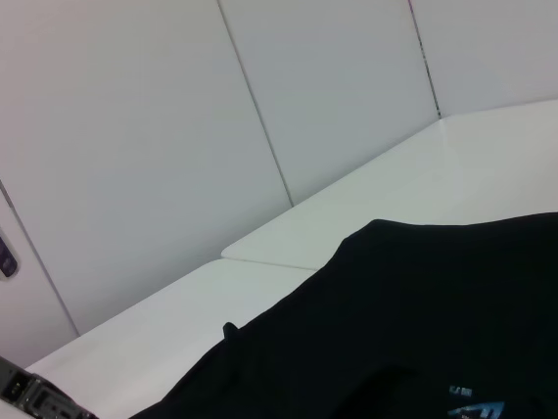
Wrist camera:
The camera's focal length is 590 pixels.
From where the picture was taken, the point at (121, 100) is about 0.83 meters away.
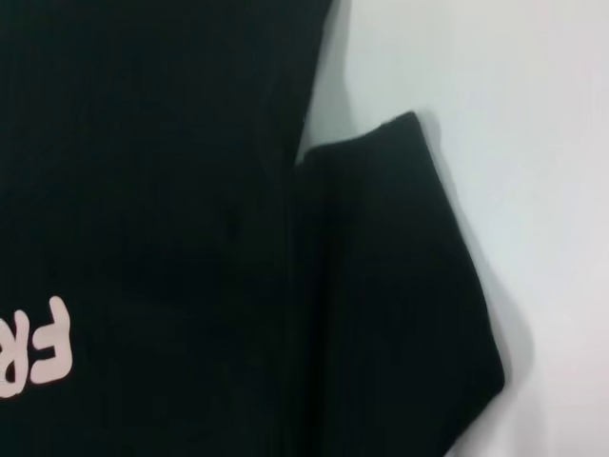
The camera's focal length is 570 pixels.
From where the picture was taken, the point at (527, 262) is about 0.22 meters away.
